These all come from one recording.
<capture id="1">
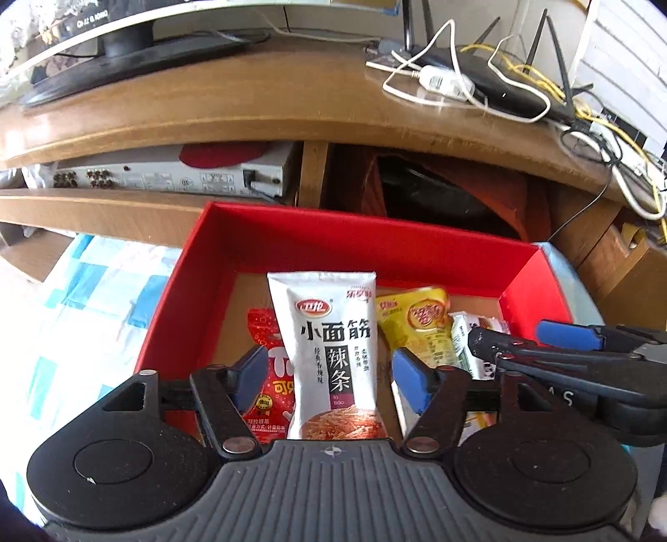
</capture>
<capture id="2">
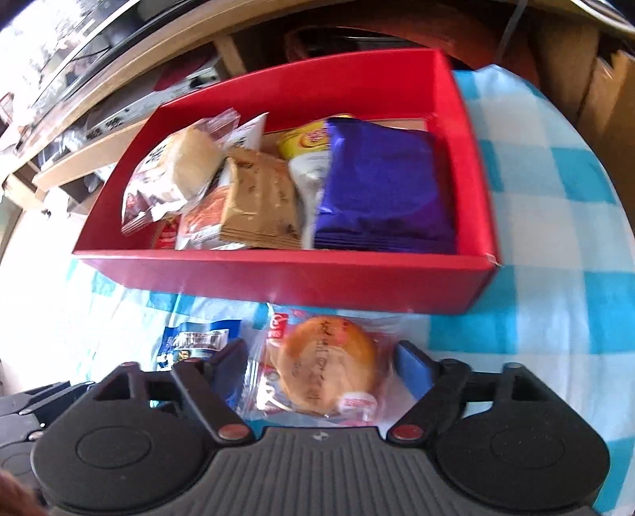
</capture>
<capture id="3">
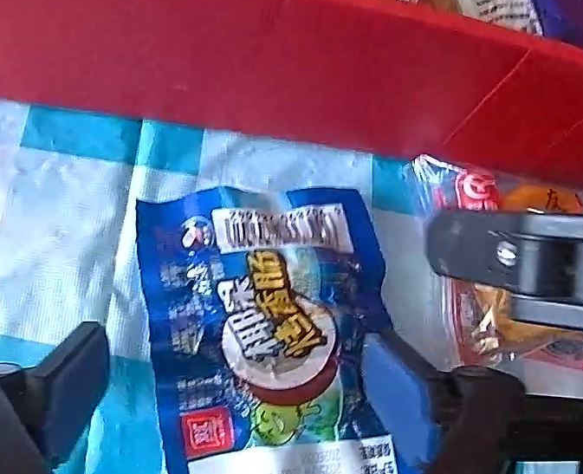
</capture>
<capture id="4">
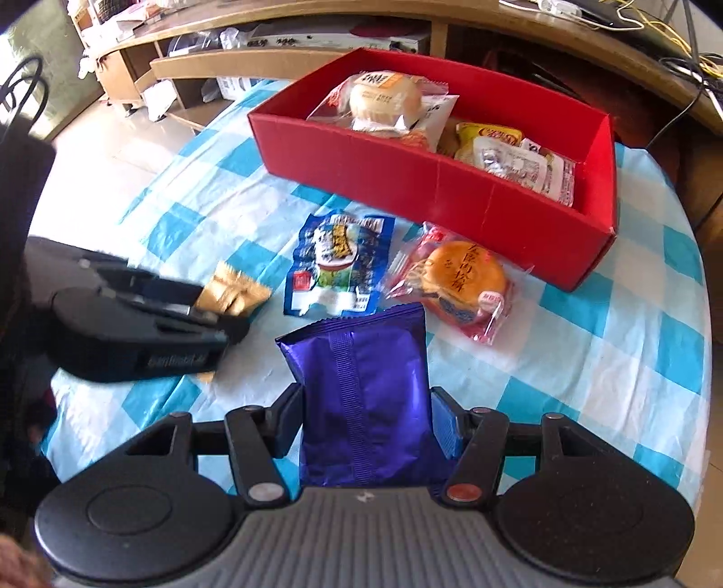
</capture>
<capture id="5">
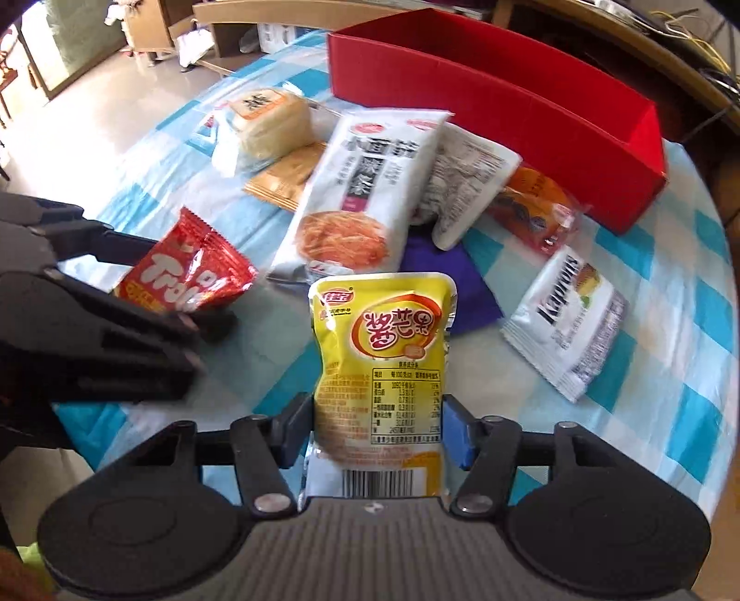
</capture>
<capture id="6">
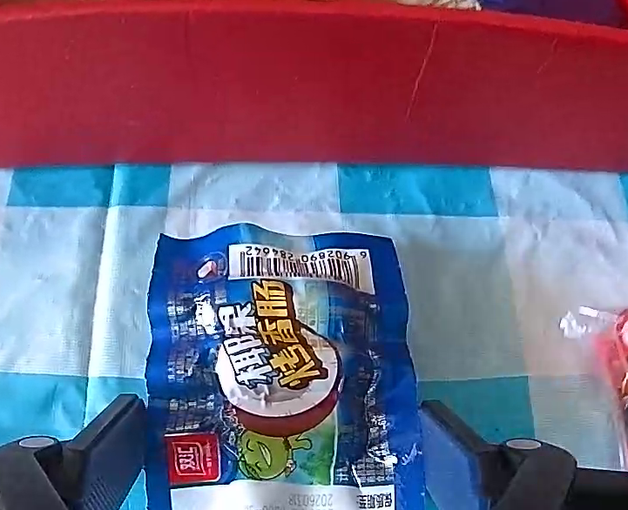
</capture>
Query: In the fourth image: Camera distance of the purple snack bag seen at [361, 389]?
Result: ~13.7cm
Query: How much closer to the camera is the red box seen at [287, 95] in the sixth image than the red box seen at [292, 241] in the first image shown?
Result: 5.9cm
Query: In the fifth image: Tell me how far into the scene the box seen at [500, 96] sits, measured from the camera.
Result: ~18.8cm
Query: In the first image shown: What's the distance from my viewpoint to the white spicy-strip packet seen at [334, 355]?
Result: ~18.4cm
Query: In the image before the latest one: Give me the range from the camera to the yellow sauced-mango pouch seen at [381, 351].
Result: ~13.4cm
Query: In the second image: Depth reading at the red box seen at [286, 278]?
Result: ~13.6cm
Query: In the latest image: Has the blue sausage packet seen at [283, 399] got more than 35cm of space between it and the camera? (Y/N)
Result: N
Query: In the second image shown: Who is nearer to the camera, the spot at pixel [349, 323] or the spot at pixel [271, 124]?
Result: the spot at pixel [349, 323]
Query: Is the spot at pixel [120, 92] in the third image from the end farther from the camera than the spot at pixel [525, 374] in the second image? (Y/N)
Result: Y
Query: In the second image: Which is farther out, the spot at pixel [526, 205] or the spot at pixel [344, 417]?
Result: the spot at pixel [526, 205]
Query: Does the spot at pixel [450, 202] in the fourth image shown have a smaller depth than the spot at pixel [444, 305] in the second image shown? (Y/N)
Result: N
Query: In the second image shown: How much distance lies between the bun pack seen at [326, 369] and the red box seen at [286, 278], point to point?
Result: ~4.9cm
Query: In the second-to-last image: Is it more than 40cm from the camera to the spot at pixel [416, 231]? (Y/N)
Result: N
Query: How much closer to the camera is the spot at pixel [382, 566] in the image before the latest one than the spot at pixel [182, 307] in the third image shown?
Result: 12.4cm
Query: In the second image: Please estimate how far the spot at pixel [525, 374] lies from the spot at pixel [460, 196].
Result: ~10.4cm
